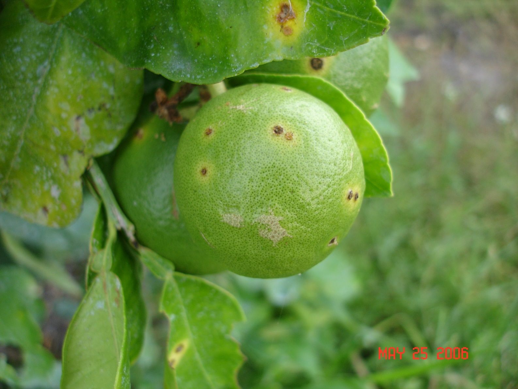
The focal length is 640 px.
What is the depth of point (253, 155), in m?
0.17
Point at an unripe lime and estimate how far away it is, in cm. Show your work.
Location: (267, 179)
Endpoints: (234, 89), (303, 271)
Span in the image = sqrt((303 - 234)^2 + (271 - 89)^2) = 195 px
True span: about 5.4 cm
Distance from the camera = focal length * true span / span in the image = 640 * 5.4 / 195 = 17.7 cm
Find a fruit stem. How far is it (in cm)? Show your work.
Location: (110, 202)
Endpoints: (90, 166), (136, 246)
Span in the image = sqrt((136 - 90)^2 + (246 - 166)^2) = 92 px
True span: about 3.0 cm
Distance from the camera = focal length * true span / span in the image = 640 * 3.0 / 92 = 20.9 cm
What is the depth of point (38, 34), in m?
0.19
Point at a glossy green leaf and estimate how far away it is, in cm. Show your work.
Location: (349, 116)
Endpoints: (246, 73), (391, 171)
Span in the image = sqrt((391 - 246)^2 + (171 - 73)^2) = 175 px
True span: about 5.4 cm
Distance from the camera = focal length * true span / span in the image = 640 * 5.4 / 175 = 19.7 cm
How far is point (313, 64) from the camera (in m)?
0.21
